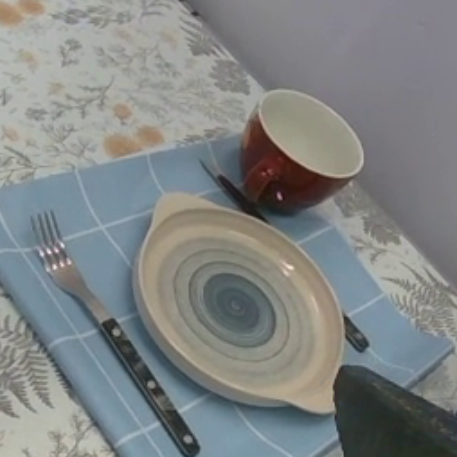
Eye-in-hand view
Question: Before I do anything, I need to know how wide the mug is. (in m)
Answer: 0.117 meters

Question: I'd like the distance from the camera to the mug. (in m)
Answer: 0.676 meters

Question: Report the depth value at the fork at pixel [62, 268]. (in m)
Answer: 0.540 meters

